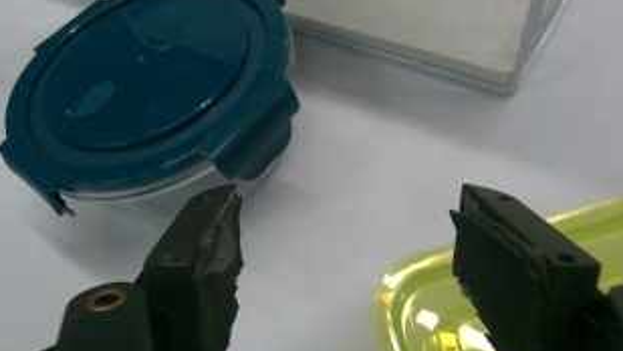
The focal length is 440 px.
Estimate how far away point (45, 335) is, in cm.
22.9
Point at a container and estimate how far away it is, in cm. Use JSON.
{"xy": [452, 11], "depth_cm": 27.7}
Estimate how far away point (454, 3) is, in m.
0.280
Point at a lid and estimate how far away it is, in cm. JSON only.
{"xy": [154, 93], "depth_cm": 20.6}
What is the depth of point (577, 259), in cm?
7.0
